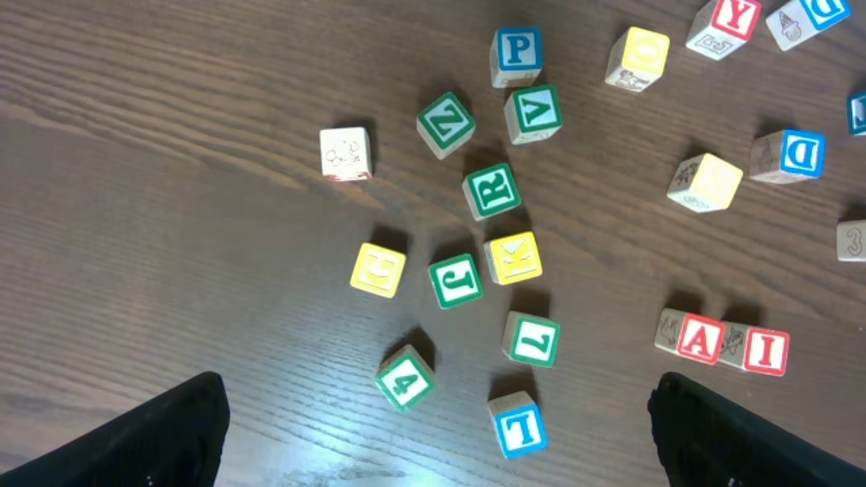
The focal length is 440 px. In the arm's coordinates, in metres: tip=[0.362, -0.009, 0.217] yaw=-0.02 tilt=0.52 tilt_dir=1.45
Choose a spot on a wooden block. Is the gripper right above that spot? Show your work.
Wooden block: at (447, 122)
Spot straight below the gripper: (416, 309)
Offset right in the picture ≈ 0.018 m
Offset up in the picture ≈ 0.126 m
Picture right, in the arm's axes = (cos(yaw), sin(yaw)) = (cos(-0.02), sin(-0.02)) = (1.000, -0.020)
Picture up, in the arm's axes = (-sin(yaw), cos(yaw)) = (0.020, 1.000)
Move = offset right * picture right + offset up * picture up = 0.018 * (1.000, -0.020) + 0.126 * (0.020, 1.000) = (0.021, 0.126) m
Target = tip + move = (0.362, -0.009) + (0.021, 0.126) = (0.383, 0.117) m
Length of the move = sqrt(0.021^2 + 0.126^2) = 0.128 m
Lined up (within 0.02 m)? 0.128 >= 0.02, so no
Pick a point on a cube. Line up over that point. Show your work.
Cube: at (516, 414)
Spot straight below the gripper: (416, 309)
Offset right in the picture ≈ 0.066 m
Offset up in the picture ≈ -0.066 m
Picture right, in the arm's axes = (cos(yaw), sin(yaw)) = (cos(-0.02), sin(-0.02)) = (1.000, -0.020)
Picture up, in the arm's axes = (-sin(yaw), cos(yaw)) = (0.020, 1.000)
Move = offset right * picture right + offset up * picture up = 0.066 * (1.000, -0.020) + (-0.066) * (0.020, 1.000) = (0.065, -0.067) m
Target = tip + move = (0.362, -0.009) + (0.065, -0.067) = (0.427, -0.076) m
Length of the move = sqrt(0.065^2 + (-0.067)^2) = 0.093 m
Already lined up (within 0.02 m)? 0.093 >= 0.02, so no
